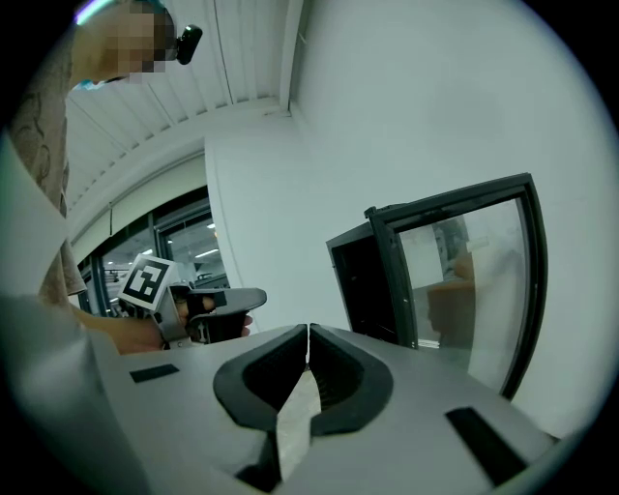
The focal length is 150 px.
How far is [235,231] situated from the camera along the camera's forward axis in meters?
1.129

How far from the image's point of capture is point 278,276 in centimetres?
116.6

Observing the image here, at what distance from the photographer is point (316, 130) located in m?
1.117

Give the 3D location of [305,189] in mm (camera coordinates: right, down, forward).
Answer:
(-45, -552, 1281)

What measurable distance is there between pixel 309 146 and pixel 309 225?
0.852m

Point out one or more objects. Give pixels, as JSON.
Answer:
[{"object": "door", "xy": [474, 281]}]

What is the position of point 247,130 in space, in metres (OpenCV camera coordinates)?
(-0.671, -1.272, 1.232)

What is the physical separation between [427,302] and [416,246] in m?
0.113

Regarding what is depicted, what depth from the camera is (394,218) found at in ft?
0.704

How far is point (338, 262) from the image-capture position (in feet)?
1.912

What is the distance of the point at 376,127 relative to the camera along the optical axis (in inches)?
22.55

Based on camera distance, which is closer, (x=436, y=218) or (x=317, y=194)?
(x=436, y=218)

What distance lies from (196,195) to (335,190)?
56.63 inches

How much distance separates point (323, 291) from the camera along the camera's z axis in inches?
48.35

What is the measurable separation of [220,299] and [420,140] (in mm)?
780

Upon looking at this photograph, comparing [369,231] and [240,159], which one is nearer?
[369,231]

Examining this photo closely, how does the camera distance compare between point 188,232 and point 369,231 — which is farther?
point 188,232

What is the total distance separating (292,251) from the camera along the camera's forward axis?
3.960 ft
